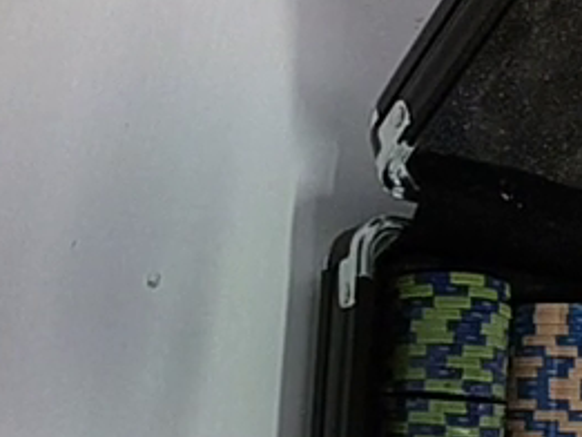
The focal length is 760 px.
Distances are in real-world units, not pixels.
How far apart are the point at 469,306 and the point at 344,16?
0.118 metres

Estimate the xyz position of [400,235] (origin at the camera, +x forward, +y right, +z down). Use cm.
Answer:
(21.5, 3.1, 0.5)

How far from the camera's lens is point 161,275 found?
0.223m

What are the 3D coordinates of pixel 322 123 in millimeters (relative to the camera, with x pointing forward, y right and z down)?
(255, 10, -32)

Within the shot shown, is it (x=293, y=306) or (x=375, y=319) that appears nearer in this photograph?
(x=375, y=319)

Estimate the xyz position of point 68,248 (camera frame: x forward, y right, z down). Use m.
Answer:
(0.214, -0.064, 0.008)

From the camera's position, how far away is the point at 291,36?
0.257 metres

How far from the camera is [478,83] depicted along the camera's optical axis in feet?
0.662

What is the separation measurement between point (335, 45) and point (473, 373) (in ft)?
0.409

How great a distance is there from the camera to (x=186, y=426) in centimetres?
21.6

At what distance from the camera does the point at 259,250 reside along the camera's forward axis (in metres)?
0.237

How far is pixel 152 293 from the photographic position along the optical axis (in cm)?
22.1

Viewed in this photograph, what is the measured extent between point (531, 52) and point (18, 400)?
6.73 inches

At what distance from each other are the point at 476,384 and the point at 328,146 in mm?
95

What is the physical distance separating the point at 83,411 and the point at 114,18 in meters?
0.121

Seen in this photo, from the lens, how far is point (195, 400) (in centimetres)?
21.9

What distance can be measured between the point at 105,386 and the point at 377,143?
10.3 centimetres

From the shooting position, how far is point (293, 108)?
25.2cm

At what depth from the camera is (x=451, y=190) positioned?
0.217m
